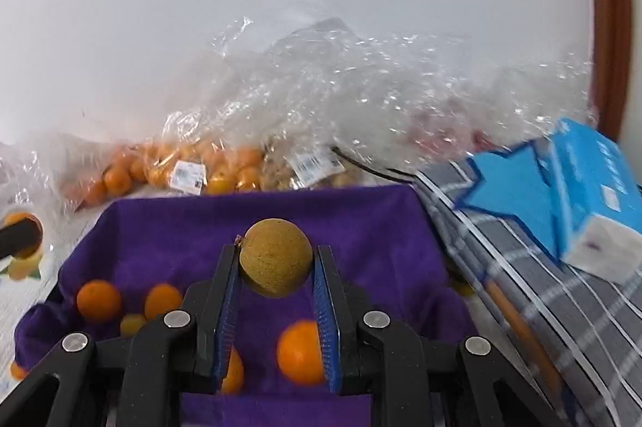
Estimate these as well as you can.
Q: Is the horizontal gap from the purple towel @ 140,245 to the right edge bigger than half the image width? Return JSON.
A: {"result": "yes"}
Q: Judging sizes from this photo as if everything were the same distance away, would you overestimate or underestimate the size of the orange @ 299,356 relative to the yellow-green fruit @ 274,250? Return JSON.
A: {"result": "underestimate"}
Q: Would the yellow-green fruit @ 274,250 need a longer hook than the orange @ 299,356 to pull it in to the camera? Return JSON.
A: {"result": "no"}
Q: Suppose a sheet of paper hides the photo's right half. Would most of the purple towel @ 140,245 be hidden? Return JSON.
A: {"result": "no"}
